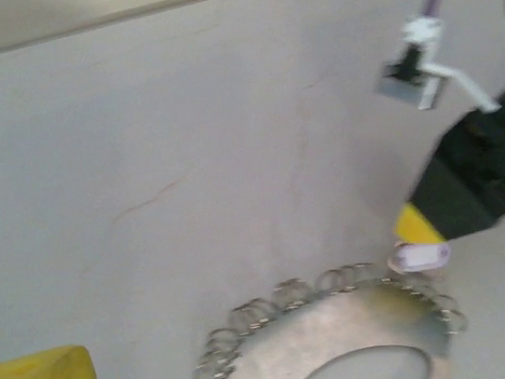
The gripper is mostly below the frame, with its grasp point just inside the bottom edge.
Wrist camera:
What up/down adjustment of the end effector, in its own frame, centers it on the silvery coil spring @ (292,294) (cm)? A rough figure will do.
Down: 13cm.

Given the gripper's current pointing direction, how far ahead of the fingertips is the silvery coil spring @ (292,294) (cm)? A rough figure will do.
20cm.

